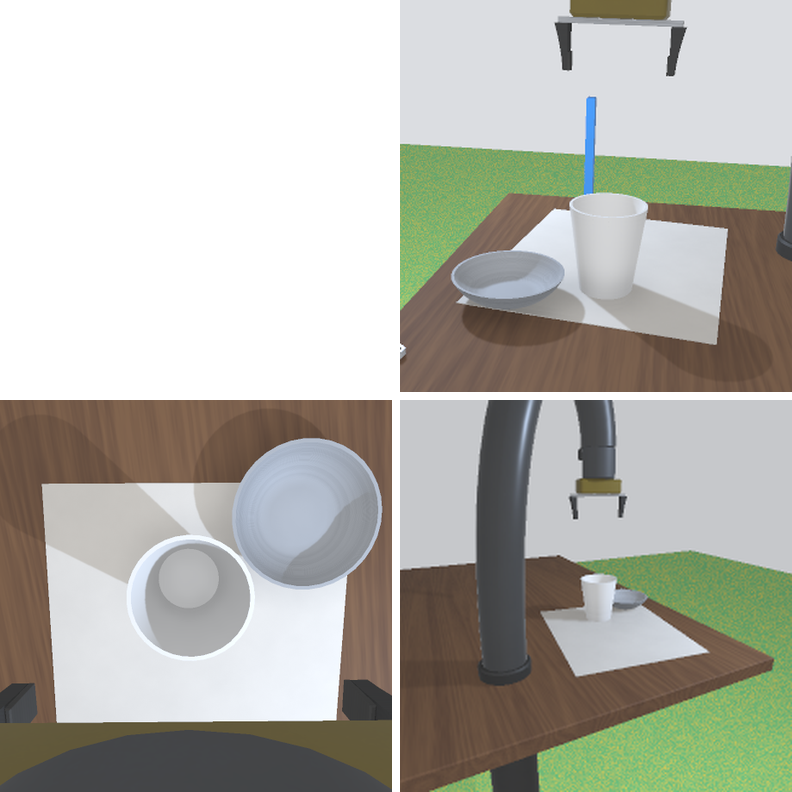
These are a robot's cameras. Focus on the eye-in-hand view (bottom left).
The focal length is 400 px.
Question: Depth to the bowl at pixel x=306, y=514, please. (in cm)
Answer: around 35.6 cm

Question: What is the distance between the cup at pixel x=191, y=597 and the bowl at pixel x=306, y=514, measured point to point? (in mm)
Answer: around 125 mm

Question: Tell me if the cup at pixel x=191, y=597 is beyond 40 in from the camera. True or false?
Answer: false

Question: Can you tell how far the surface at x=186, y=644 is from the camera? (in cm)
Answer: around 29.6 cm

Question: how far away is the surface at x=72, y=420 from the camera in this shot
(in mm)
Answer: around 340 mm

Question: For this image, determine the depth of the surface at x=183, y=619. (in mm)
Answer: around 341 mm

